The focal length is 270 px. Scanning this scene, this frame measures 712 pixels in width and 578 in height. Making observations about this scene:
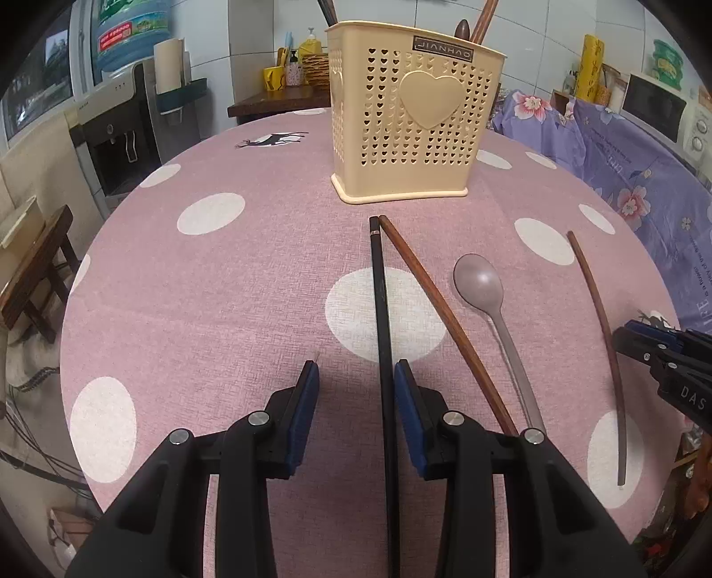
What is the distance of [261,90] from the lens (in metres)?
0.792

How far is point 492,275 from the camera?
0.159m

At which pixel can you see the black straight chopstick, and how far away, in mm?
(382, 311), 152 mm

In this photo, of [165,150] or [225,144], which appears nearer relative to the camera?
[225,144]

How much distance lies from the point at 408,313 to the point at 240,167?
270mm

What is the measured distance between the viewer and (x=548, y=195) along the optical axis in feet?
0.932

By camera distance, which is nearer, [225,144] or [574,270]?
[574,270]

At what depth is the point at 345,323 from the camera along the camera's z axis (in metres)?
0.150

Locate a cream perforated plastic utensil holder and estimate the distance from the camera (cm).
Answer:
(410, 134), 18.6 cm

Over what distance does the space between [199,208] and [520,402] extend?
301mm

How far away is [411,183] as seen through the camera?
0.226m

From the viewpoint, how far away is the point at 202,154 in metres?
0.328

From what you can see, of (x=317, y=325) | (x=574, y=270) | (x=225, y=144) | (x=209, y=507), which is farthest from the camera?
(x=225, y=144)

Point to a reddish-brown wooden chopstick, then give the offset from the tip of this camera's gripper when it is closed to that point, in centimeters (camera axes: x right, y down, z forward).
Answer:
[444, 313], offset (5.2, -2.6, 2.3)

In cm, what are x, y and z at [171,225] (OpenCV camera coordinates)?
(-17.5, -6.9, 20.9)

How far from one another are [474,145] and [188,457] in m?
0.283

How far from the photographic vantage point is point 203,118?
69.2cm

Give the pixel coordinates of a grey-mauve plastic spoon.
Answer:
[479, 282]

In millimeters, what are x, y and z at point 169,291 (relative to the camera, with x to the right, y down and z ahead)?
(-132, -5, 160)

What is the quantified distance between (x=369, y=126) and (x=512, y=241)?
6.01 inches

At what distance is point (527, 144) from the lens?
1.937ft
